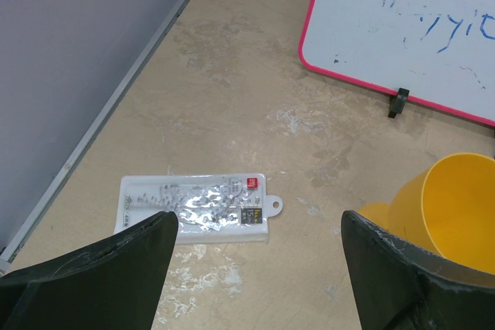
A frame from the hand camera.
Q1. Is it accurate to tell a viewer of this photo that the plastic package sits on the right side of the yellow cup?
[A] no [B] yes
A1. A

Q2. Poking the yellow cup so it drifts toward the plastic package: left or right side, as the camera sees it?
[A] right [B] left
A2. A

